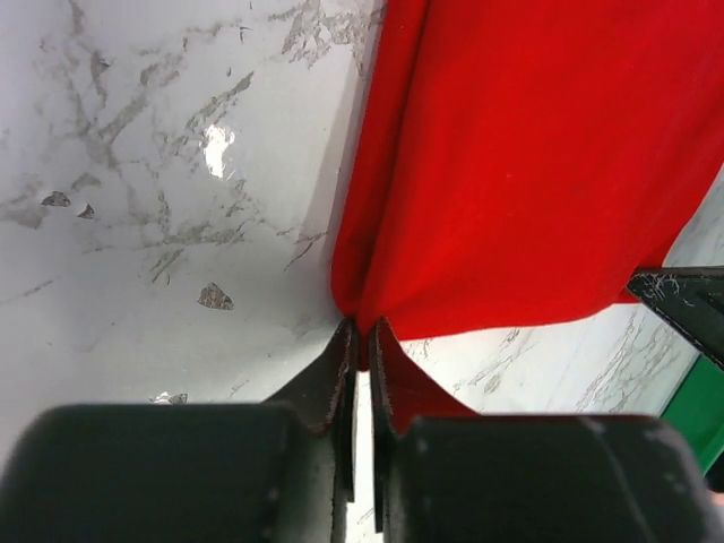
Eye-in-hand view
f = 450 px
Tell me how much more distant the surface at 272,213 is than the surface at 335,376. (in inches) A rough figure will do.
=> 1 inch
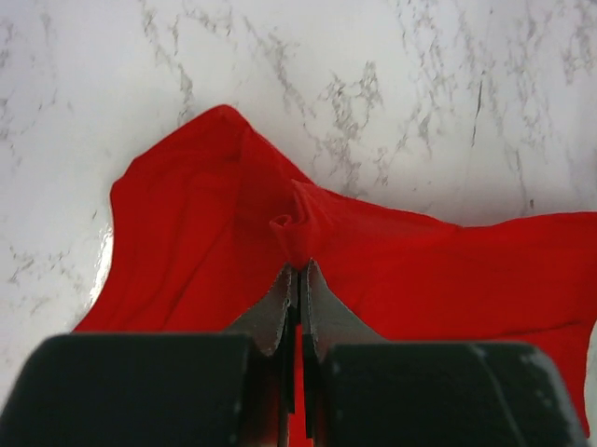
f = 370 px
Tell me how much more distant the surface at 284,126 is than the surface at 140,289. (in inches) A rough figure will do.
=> 2 inches
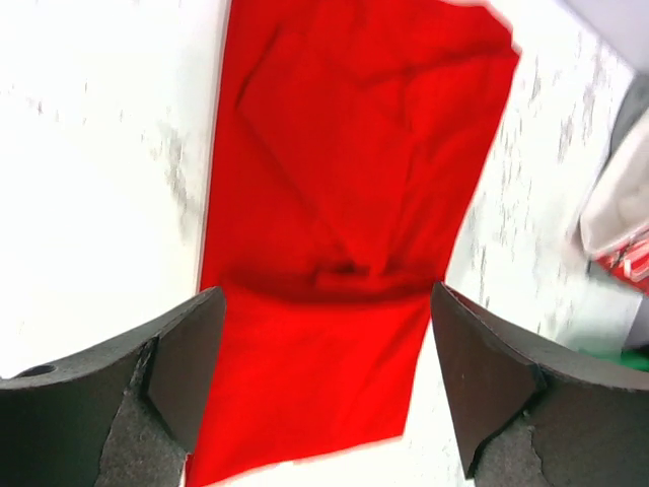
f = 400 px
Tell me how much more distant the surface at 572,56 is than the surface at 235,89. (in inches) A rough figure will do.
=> 6 inches
